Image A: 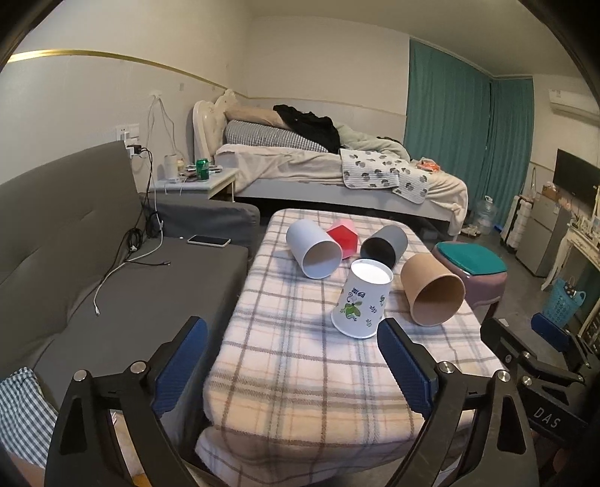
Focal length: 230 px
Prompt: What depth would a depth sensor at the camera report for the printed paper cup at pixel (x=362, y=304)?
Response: approx. 25.3 cm

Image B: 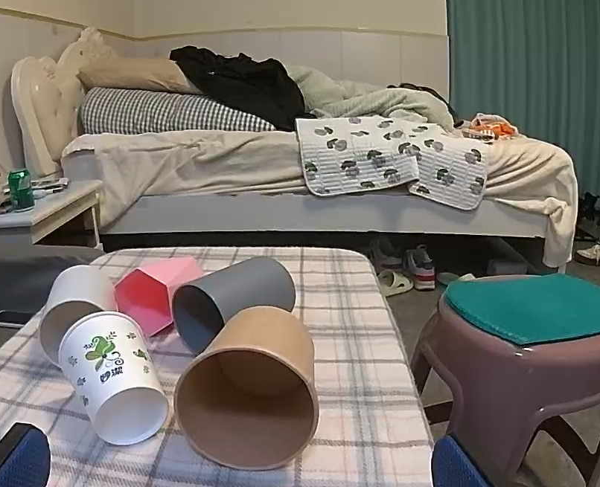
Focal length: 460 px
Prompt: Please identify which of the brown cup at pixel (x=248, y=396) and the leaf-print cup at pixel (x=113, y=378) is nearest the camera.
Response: the leaf-print cup

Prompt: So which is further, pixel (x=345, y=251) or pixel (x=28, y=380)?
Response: pixel (x=345, y=251)

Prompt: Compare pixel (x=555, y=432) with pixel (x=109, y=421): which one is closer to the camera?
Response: pixel (x=109, y=421)

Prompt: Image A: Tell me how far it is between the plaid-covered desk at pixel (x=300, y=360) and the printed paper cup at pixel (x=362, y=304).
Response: approx. 9.5 cm

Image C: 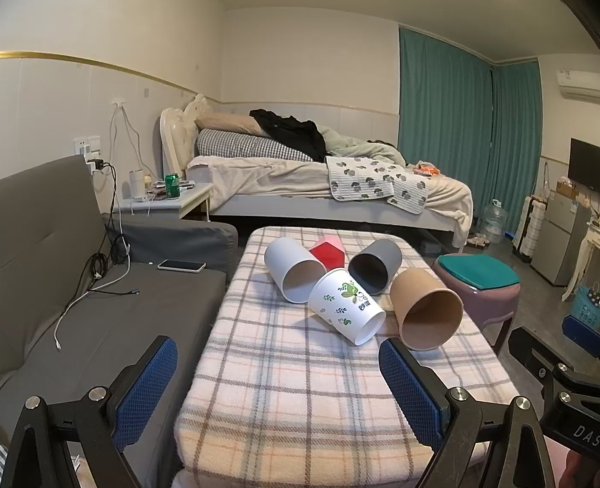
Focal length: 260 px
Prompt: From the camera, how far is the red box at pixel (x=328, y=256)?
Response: approx. 42.9 cm

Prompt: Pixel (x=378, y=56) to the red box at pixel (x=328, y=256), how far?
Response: approx. 322.5 cm

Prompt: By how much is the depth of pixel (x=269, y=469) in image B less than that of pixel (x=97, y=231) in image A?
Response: 31.5 cm

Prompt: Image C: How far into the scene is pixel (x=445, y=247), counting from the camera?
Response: approx. 184.2 cm

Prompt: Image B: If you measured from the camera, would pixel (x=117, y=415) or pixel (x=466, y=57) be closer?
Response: pixel (x=117, y=415)

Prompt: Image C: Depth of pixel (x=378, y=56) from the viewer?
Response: approx. 247.7 cm

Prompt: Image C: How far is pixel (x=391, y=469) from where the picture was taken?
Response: approx. 14.9 cm

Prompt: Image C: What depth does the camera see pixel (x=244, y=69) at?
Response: approx. 247.6 cm

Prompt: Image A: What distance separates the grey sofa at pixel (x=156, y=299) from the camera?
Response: approx. 57.0 cm

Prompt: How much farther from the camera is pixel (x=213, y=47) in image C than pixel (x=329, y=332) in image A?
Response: 181.5 cm

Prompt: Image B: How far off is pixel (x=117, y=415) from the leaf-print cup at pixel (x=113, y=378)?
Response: approx. 2.5 cm

